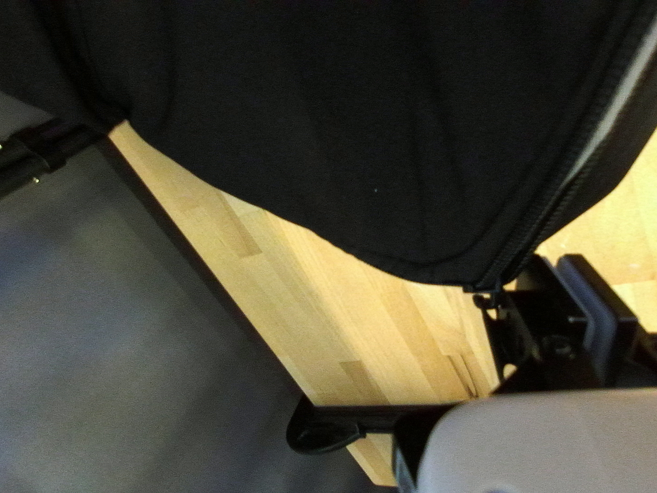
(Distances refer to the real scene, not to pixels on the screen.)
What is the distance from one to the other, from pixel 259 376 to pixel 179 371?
0.126 metres

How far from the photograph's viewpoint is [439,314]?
0.383 m

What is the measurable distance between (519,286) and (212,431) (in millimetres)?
545

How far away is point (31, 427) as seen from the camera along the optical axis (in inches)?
18.42

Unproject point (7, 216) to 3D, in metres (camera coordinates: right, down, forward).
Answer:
(-0.309, -0.029, 0.494)

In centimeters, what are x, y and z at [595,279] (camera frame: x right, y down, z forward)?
(7.6, 0.9, 13.2)

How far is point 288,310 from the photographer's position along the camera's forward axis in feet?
1.504

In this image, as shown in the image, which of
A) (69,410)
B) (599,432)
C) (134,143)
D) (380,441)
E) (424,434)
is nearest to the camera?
(599,432)

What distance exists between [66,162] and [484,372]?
476 millimetres

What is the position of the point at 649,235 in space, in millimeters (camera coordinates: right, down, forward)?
(192, -6, 276)

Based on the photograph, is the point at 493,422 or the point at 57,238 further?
the point at 57,238

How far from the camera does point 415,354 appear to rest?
1.388 ft

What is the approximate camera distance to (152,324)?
580 mm

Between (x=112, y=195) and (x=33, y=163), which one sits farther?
(x=112, y=195)

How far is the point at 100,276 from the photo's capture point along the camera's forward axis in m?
0.547

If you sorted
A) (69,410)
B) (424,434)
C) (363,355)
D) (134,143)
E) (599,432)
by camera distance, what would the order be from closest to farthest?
(599,432) < (424,434) < (134,143) < (363,355) < (69,410)

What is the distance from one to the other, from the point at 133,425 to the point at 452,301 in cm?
38.2

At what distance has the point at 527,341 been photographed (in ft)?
0.404

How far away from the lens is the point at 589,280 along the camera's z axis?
0.132 meters

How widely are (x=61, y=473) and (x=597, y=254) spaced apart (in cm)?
50.9

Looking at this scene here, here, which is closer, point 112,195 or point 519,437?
point 519,437

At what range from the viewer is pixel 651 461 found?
6.6 centimetres

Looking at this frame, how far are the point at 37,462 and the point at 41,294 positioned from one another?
0.158 m
